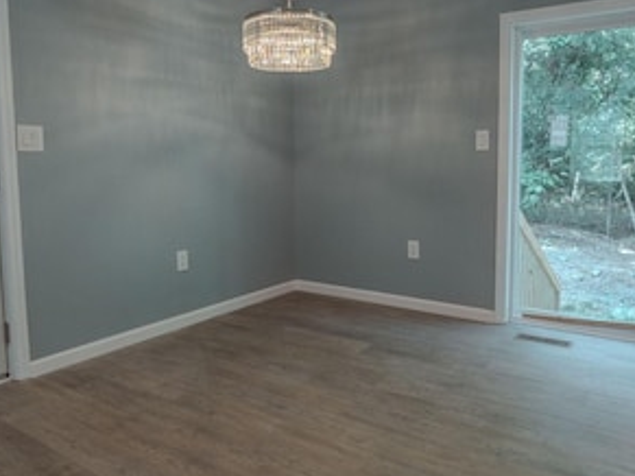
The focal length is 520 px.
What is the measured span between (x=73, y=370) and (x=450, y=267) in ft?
8.20

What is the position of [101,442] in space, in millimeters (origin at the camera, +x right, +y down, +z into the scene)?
(-885, 828, 2187)

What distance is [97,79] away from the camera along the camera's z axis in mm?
2933

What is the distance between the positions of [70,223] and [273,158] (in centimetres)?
177

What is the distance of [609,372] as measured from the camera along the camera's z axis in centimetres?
278

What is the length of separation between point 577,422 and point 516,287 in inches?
57.2

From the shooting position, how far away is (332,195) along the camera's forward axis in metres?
4.27

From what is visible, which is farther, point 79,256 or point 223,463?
point 79,256

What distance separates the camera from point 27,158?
2697mm

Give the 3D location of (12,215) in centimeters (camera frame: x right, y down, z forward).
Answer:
(-156, -12, 267)

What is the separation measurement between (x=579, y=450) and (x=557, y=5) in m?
2.52

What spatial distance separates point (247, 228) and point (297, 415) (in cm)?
194

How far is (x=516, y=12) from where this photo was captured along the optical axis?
10.7ft

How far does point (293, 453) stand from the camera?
209cm

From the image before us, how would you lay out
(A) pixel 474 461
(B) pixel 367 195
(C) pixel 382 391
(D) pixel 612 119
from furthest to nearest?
(B) pixel 367 195, (D) pixel 612 119, (C) pixel 382 391, (A) pixel 474 461

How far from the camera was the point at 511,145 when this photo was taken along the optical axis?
135 inches

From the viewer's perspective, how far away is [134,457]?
2.08 metres

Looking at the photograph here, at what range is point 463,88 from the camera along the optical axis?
3.54 m

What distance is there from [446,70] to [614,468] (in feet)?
8.54

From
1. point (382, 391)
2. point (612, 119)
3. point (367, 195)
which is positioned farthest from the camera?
point (367, 195)

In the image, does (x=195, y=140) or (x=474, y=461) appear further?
(x=195, y=140)

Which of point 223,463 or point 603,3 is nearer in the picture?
point 223,463

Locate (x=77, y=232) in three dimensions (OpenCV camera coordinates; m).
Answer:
(-1.35, -0.04, 2.95)
